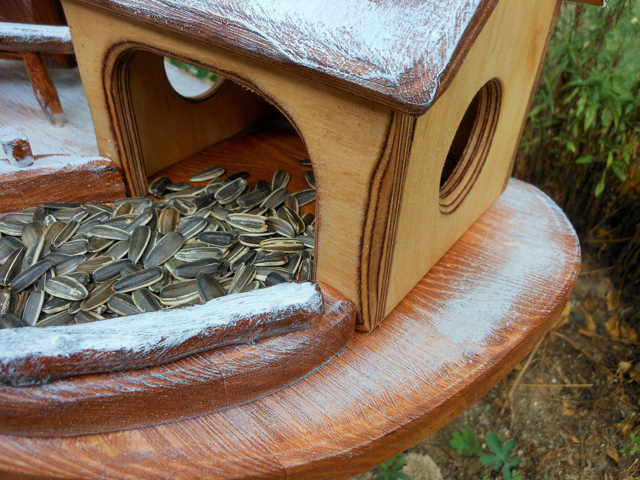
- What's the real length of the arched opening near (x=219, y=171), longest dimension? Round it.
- ~4 inches
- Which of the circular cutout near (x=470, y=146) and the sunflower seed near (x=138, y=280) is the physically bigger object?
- The circular cutout
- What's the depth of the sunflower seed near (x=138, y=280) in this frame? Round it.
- ~8 inches
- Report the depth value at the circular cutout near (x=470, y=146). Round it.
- ~9 inches
